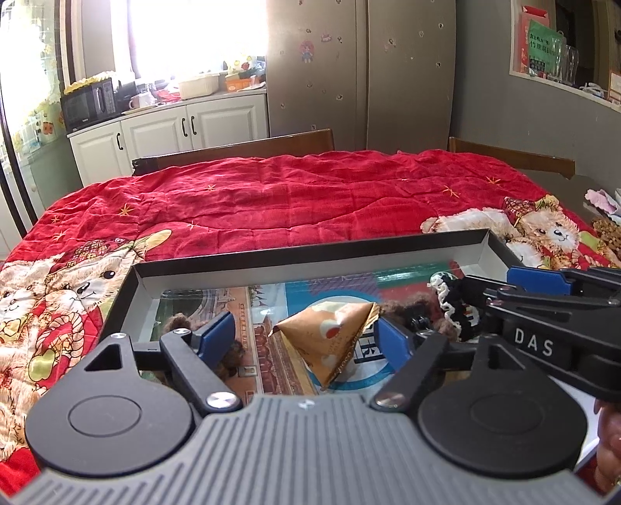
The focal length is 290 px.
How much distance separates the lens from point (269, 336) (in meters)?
0.19

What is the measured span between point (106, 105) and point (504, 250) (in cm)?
196.5

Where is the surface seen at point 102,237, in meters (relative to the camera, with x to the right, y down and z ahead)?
(-0.270, -0.013, 0.311)

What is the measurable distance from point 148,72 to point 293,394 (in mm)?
2280

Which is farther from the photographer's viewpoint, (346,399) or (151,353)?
(151,353)

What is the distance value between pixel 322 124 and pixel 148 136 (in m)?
1.05

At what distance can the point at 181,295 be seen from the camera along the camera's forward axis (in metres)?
0.22

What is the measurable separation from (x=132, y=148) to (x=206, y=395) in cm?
187.8

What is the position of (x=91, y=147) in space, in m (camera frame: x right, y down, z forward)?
(-1.408, -0.646, 1.405)

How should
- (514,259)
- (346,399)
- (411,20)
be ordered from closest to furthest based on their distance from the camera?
(346,399) → (514,259) → (411,20)

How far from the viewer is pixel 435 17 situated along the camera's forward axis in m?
0.94

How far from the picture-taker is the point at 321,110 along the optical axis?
1.19 meters

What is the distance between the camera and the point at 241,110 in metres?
1.47

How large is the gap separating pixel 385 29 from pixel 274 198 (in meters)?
1.16

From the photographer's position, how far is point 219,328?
124 mm

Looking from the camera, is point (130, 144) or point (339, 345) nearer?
point (339, 345)

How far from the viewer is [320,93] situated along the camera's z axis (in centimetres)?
114.5

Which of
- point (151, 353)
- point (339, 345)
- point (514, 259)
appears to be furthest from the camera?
point (514, 259)

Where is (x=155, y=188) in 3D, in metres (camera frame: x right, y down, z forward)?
(-0.250, -0.096, 0.421)

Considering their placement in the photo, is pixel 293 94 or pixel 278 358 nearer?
pixel 278 358

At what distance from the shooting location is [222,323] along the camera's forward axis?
5.12 inches

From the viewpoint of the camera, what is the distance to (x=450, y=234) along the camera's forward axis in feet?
0.77

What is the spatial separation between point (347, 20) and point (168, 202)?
1.13 meters
